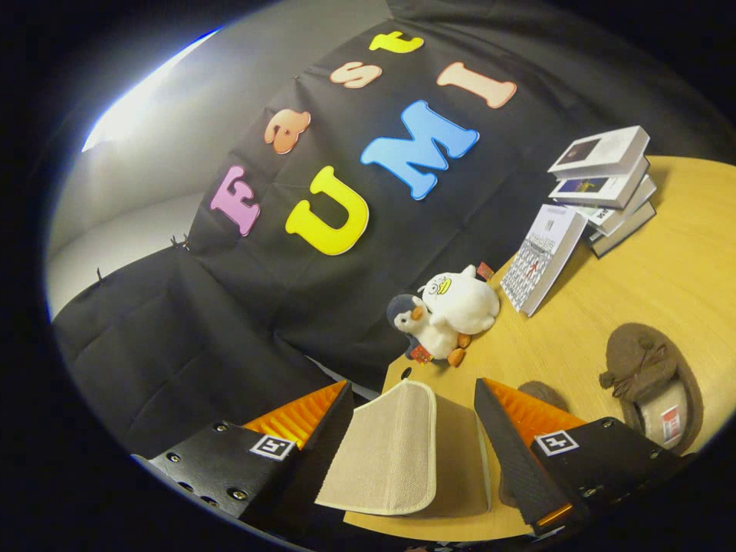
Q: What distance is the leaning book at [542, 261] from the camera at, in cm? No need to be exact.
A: 41
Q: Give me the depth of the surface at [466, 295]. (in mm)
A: 552
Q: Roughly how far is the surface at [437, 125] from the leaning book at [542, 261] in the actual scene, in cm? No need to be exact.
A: 67
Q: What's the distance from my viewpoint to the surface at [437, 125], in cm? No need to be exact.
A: 72
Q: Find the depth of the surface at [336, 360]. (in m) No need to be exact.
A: 1.14
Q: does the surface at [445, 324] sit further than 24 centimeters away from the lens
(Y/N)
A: Y.
